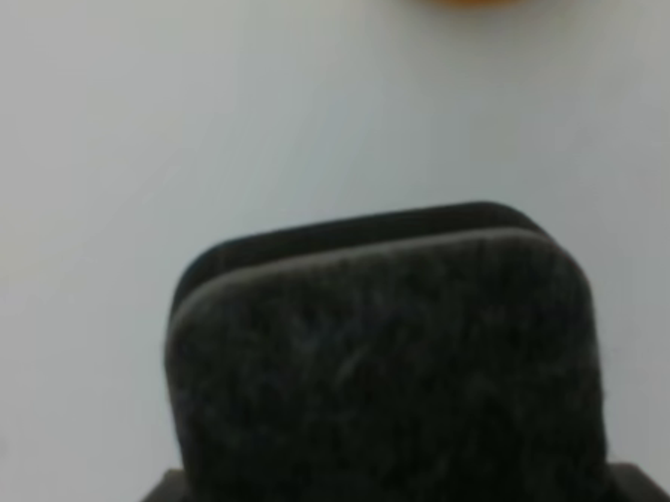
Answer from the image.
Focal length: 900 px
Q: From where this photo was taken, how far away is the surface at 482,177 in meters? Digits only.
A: 0.242
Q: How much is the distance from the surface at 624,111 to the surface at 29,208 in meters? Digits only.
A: 0.157
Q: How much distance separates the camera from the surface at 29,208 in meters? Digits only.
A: 0.234
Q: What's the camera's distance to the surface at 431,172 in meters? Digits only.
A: 0.241
